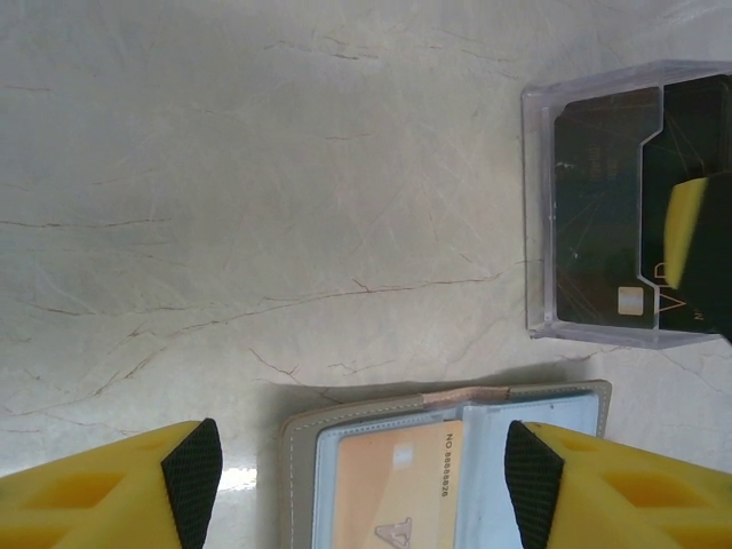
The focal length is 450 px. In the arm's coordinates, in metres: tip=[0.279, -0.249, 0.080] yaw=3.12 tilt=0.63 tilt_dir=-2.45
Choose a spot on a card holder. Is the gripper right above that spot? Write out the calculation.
Card holder: at (300, 482)
Spot straight below the gripper: (270, 373)
Error right in the picture ≈ 0.010 m
Error up in the picture ≈ -0.040 m
Picture right, in the arm's axes = (cos(yaw), sin(yaw)) = (cos(3.12), sin(3.12)) = (-1.000, 0.022)
Picture up, in the arm's axes = (-sin(yaw), cos(yaw)) = (-0.022, -1.000)
Move = error right × picture right + error up × picture up = 0.010 × (-1.000, 0.022) + (-0.040) × (-0.022, -1.000) = (-0.009, 0.040) m
Target = tip + move = (0.279, -0.249) + (-0.009, 0.040) = (0.270, -0.209) m
Length of the move = √((-0.009)² + 0.040²) = 0.041 m
Lined up (within 0.02 m)? 0.041 ≥ 0.02, so no
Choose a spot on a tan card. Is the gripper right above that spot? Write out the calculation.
Tan card: at (400, 482)
Spot straight below the gripper: (270, 373)
Error right in the picture ≈ 0.044 m
Error up in the picture ≈ -0.044 m
Picture right, in the arm's axes = (cos(yaw), sin(yaw)) = (cos(3.12), sin(3.12)) = (-1.000, 0.022)
Picture up, in the arm's axes = (-sin(yaw), cos(yaw)) = (-0.022, -1.000)
Move = error right × picture right + error up × picture up = 0.044 × (-1.000, 0.022) + (-0.044) × (-0.022, -1.000) = (-0.043, 0.045) m
Target = tip + move = (0.279, -0.249) + (-0.043, 0.045) = (0.236, -0.204) m
Length of the move = √((-0.043)² + 0.045²) = 0.062 m
Lined up (within 0.02 m)? 0.062 ≥ 0.02, so no
